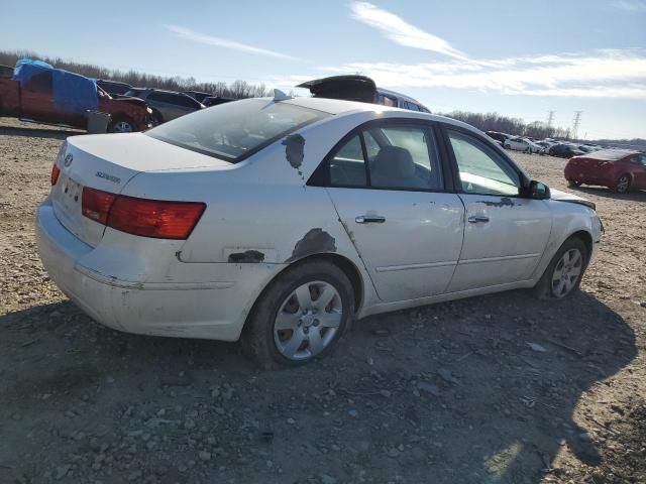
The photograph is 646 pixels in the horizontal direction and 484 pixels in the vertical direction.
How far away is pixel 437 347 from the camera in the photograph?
371 cm

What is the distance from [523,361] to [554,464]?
3.71 feet

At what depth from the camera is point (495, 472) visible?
99.0 inches

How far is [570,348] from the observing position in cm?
404

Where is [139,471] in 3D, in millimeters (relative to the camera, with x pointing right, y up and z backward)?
(-785, -984, -2215)

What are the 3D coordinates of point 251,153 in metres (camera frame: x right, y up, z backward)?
(-0.40, 0.49, -2.88)

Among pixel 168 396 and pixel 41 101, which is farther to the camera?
pixel 41 101

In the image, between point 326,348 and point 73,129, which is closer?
point 326,348

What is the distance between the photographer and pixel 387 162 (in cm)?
340

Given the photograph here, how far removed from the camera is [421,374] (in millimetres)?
3316

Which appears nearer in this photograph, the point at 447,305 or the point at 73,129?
the point at 447,305

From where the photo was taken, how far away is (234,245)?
2.64 metres

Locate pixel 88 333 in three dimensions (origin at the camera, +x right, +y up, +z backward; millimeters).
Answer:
(-1467, -571, -3230)

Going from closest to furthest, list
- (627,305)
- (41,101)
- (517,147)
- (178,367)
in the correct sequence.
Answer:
(178,367)
(627,305)
(41,101)
(517,147)

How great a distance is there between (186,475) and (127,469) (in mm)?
251

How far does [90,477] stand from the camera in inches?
84.8

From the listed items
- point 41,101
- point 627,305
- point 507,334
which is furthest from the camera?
point 41,101

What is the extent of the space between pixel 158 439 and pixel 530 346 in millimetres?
2834

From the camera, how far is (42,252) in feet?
9.73

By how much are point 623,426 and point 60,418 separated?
310 centimetres

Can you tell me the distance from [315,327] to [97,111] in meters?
13.6

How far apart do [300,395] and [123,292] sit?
1119 mm

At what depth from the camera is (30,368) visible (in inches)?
111
